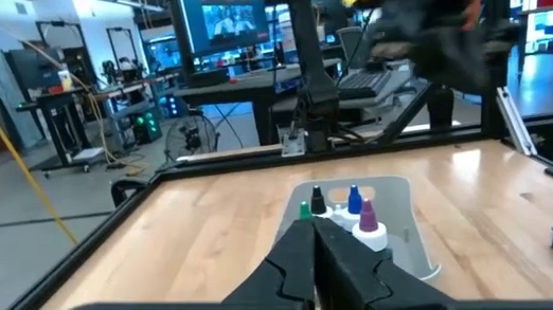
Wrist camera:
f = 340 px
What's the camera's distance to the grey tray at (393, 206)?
0.421 m
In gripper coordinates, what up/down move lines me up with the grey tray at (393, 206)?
down by 0.135 m
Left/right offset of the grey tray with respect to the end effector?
right by 0.132 m
